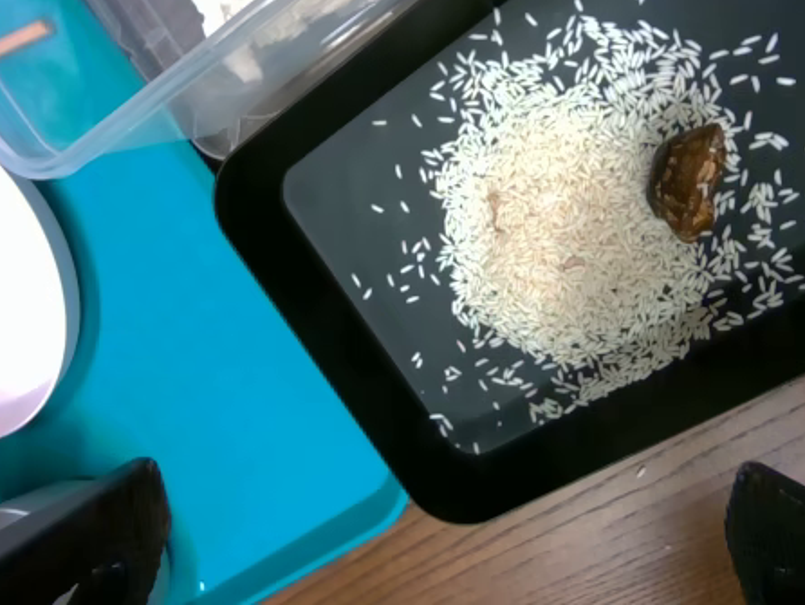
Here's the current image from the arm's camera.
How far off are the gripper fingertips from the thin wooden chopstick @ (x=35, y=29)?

The thin wooden chopstick @ (x=35, y=29) lies roughly 0.237 metres from the fingertips.

